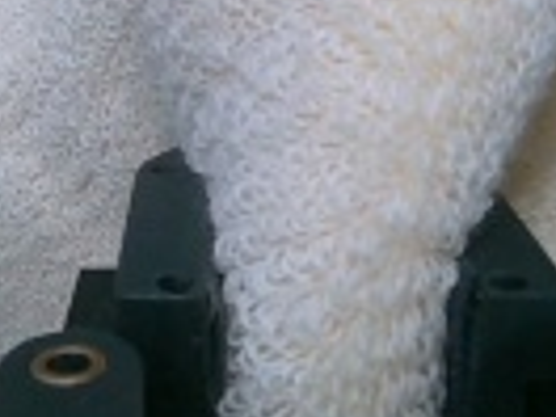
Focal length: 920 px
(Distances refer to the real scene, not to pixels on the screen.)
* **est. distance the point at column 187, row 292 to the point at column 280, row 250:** 11 mm
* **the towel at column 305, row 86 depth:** 92 mm
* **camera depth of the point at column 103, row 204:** 128 mm
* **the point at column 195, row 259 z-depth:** 85 mm
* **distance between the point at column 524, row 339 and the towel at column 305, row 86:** 32 mm
